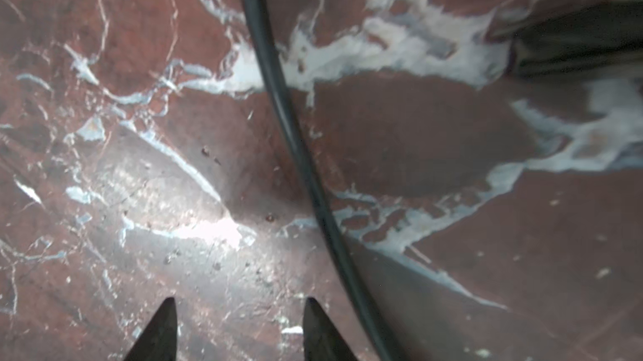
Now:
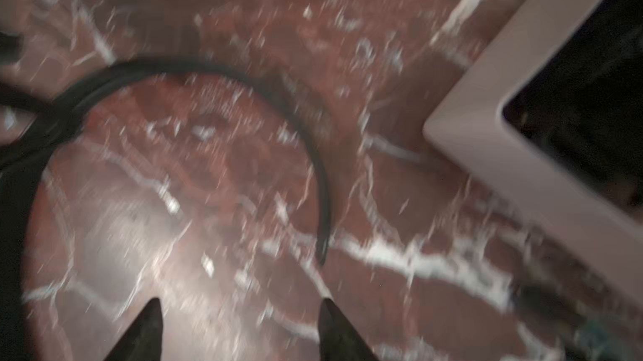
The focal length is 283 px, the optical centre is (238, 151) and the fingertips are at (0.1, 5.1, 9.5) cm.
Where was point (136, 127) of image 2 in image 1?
out of view
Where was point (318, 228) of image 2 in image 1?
[142, 73]
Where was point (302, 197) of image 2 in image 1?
[103, 30]
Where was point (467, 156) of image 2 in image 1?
out of view
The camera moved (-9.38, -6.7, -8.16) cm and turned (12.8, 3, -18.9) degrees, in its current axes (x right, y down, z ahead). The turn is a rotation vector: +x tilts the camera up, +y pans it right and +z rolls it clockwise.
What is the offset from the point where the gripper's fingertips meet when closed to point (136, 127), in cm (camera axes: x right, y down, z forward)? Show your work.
Match in image 1: out of view, so can't triangulate
Depth by eye ≈ 22.4 cm
Right of the camera ≈ -8.0 cm
Down from the camera ≈ -1.7 cm
Offset = (right, down, depth) - fingertips = (-8.0, -1.7, 22.4) - (0.1, 5.1, 9.5) = (-8.1, -6.8, 12.9) cm
Is that point where the fingertips would close? no
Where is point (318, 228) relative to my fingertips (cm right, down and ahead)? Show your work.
Match in image 1: (142, 73)
Lens distortion: small
Corrected for the turn = (142, 73) rotated by (-12.8, -3, 18.9) degrees = (150, 108)
Parallax in x = 150 - 318 = -168 px
Pixels from centre = 150 - 238 = -88 px
Depth = (focal length · move right - pixels from centre · move ahead) / parallax = (283 · (-9.38) - (-88) · (-8.16)) / (-168) = (-2654.54 - 718.08) / (-168) = -3372.62 / (-168) = 20.1 cm
Right of the camera ≈ 5.7 cm
Down from the camera ≈ 5.2 cm
Offset = (right, down, depth) - fingertips = (5.7, 5.2, 20.1) - (0.1, 5.1, 9.5) = (5.6, 0.1, 10.6) cm
Is that point where the fingertips would close? no
